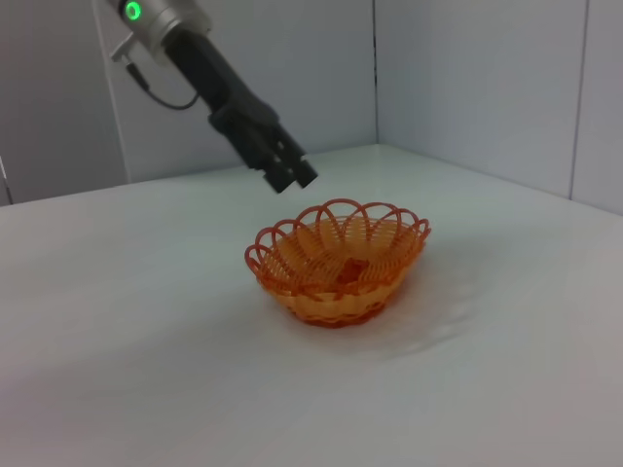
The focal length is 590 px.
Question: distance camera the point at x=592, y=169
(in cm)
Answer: Depth: 60.3cm.

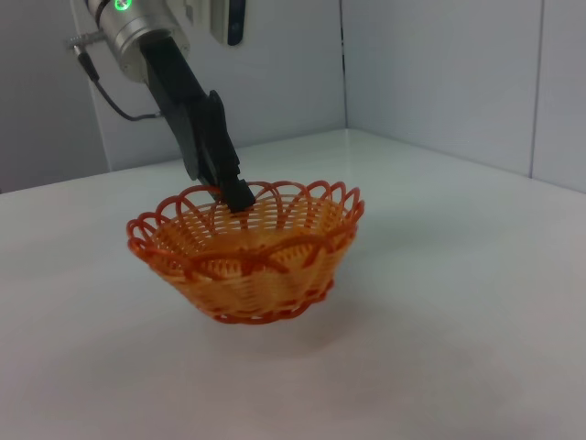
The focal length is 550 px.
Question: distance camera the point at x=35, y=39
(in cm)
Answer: Depth: 89.4cm.

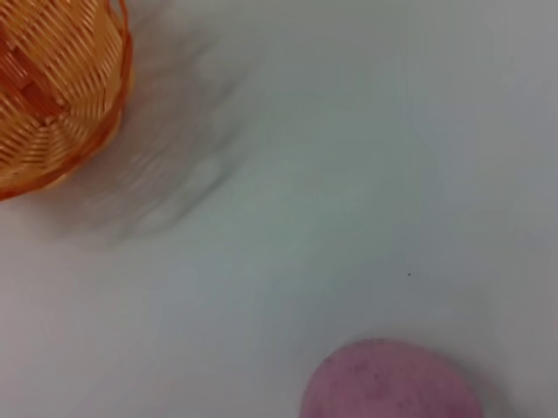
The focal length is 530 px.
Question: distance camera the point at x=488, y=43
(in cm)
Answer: Depth: 24.1cm.

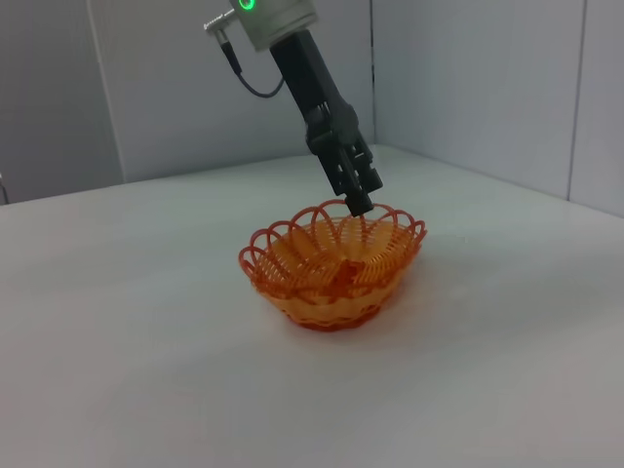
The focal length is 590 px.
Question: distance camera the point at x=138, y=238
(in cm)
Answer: Depth: 60.5cm.

